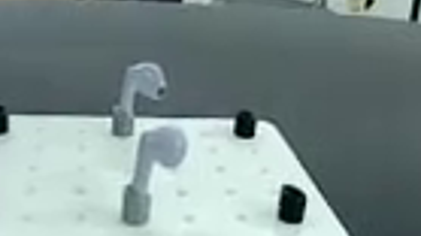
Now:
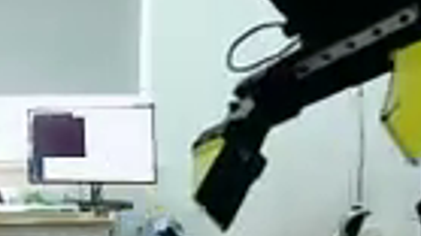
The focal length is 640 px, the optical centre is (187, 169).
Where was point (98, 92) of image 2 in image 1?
out of view
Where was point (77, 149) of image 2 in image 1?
out of view
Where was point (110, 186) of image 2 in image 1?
out of view
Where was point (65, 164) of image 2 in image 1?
out of view
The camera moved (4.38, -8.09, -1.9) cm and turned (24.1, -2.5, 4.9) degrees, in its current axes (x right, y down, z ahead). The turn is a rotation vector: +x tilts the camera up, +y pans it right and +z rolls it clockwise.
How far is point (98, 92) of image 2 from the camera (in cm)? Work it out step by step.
In image 1: out of view, so can't triangulate
Depth ≈ 285.9 cm
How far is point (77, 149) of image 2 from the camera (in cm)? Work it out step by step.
In image 1: out of view, so can't triangulate
Depth ≈ 266.5 cm
